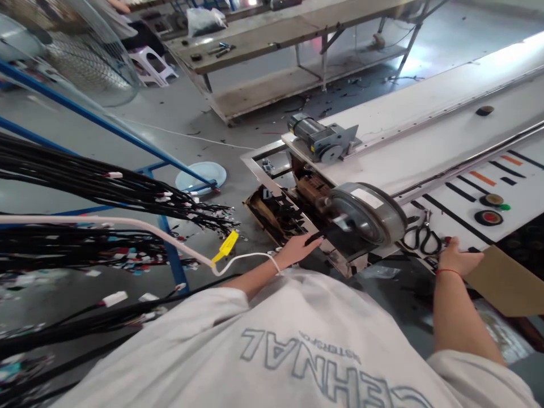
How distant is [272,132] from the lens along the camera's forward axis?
1.95m

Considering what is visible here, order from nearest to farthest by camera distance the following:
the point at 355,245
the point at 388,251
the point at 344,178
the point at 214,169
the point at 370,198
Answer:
1. the point at 370,198
2. the point at 388,251
3. the point at 344,178
4. the point at 355,245
5. the point at 214,169

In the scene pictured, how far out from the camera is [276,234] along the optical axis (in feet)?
3.32

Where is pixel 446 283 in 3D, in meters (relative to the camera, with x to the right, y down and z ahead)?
(0.380, 0.232, 0.338)

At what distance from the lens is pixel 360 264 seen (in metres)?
0.47

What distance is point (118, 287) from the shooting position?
1.79m

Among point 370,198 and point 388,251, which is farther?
point 388,251

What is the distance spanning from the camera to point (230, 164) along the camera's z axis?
1861mm

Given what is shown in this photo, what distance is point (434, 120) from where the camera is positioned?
596 mm

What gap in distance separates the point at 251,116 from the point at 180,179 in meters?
1.18

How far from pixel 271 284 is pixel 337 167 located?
518mm

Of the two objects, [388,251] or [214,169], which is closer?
[388,251]

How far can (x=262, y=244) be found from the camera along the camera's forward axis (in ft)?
4.60

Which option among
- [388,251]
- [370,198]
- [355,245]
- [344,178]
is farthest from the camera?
[355,245]

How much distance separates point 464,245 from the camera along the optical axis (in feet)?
1.39

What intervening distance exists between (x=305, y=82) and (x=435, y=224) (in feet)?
7.72

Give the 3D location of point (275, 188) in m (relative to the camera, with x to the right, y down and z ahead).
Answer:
(0.016, -0.072, 0.645)

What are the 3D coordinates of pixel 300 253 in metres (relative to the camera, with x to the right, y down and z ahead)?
(0.070, 0.155, 0.427)

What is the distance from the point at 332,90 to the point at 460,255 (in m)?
2.50

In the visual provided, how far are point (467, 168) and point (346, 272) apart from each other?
0.61 metres

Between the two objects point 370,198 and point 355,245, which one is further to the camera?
point 355,245

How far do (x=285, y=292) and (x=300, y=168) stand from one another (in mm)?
686

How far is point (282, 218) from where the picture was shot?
3.682 feet
